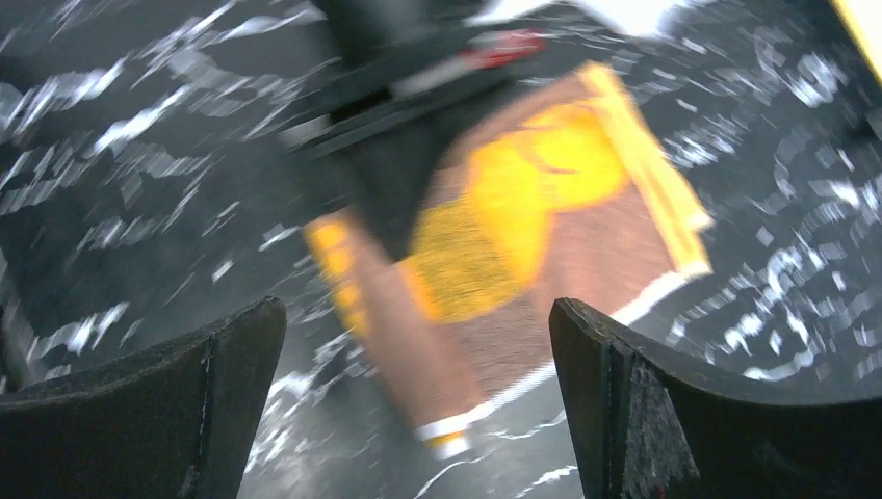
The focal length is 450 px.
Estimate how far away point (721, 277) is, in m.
0.29
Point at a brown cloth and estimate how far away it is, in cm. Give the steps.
Position in the image: (565, 215)
Edge pixels: (362, 342), (661, 151)
Apparent span = √((661 − 362)² + (342 − 151)²) = 355 px
Actual span ≈ 21.7 cm
Depth = focal length × actual span / apparent span = 450 × 21.7 / 355 = 27.5 cm
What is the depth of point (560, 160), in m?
0.27
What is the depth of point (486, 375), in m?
0.24
